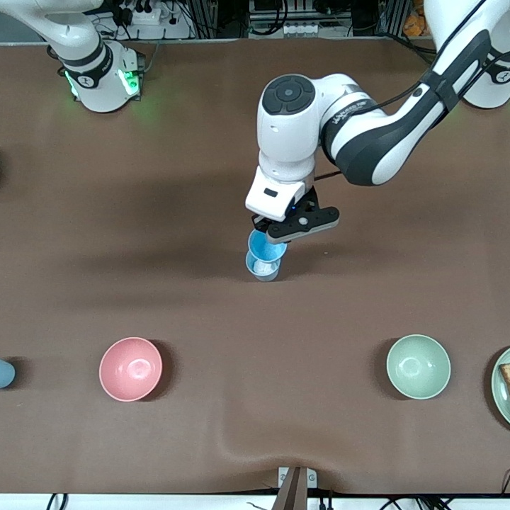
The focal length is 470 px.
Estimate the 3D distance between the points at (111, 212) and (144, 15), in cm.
152.6
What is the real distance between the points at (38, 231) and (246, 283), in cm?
54.2
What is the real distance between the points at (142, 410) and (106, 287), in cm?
30.1
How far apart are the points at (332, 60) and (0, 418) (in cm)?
120.3
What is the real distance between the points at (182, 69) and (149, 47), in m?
0.13
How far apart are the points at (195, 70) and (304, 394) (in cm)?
92.9
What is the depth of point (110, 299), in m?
1.10
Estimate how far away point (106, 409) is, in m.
1.01
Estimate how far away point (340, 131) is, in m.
0.63
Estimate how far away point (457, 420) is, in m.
0.99
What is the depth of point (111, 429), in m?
1.00
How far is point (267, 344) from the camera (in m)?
1.05
